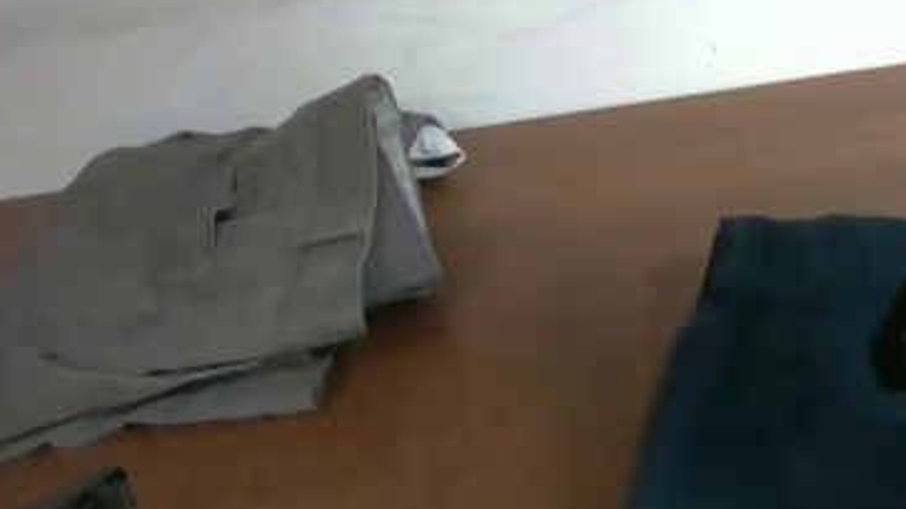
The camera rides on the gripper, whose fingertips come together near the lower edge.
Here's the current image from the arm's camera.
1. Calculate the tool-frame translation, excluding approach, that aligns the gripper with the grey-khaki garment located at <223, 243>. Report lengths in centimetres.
left by 17.2 cm, then down by 13.3 cm
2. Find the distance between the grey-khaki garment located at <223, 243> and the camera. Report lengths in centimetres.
around 44.0 cm
